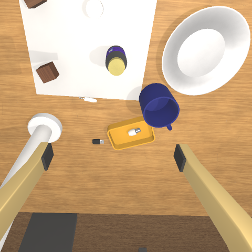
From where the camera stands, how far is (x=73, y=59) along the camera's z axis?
386mm

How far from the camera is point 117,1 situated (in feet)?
1.097

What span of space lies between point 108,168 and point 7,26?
0.470 metres

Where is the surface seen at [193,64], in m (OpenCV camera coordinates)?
(0.152, -0.139, 0.414)

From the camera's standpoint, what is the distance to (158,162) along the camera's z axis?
0.596 m

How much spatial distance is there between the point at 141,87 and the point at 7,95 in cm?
34.3

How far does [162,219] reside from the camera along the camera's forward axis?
8.063 feet

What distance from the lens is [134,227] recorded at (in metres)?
2.553

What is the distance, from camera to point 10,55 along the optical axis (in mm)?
373

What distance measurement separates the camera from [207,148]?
0.574 metres

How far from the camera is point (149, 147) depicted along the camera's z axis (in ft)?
1.825

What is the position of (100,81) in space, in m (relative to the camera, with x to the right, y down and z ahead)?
(-0.063, -0.107, 0.420)

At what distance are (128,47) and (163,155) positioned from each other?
35.0 centimetres

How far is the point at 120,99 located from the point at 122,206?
49.2cm
